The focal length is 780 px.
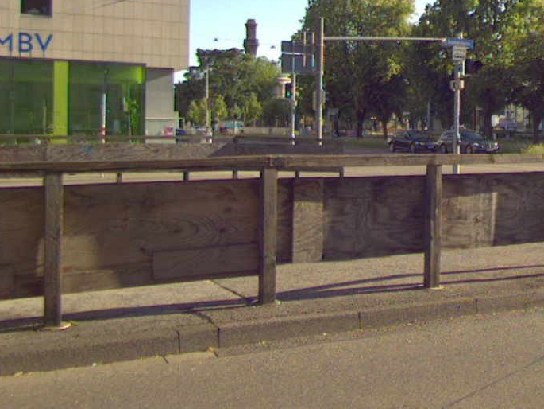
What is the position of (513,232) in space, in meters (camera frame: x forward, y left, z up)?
(6.81, -2.16, -0.26)

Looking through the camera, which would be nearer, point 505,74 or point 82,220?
point 82,220

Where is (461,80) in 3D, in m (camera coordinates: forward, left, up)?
(68.40, -16.95, 10.58)

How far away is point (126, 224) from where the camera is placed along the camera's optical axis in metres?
5.63

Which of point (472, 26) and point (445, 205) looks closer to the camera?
point (445, 205)

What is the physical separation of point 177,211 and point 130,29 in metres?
35.0

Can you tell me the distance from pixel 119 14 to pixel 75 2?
2.01 m

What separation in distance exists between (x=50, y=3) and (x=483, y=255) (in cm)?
3386

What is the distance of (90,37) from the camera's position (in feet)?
127

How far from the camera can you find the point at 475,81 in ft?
210

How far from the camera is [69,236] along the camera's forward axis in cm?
556

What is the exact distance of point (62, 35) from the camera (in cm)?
3836

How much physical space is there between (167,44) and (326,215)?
3504cm

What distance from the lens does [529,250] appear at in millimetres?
8108

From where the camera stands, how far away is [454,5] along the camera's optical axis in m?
62.2

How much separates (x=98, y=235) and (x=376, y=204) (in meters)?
2.06

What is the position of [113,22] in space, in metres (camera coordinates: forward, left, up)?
(39.00, 7.40, 8.40)

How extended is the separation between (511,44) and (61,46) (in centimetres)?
3336

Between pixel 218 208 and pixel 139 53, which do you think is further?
pixel 139 53

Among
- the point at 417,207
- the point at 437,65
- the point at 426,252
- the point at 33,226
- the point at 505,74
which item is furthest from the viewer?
the point at 437,65

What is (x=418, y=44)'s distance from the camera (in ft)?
222

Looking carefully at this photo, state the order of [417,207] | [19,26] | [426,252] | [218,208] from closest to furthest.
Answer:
[218,208] → [417,207] → [426,252] → [19,26]

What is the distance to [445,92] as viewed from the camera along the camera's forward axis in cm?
6975
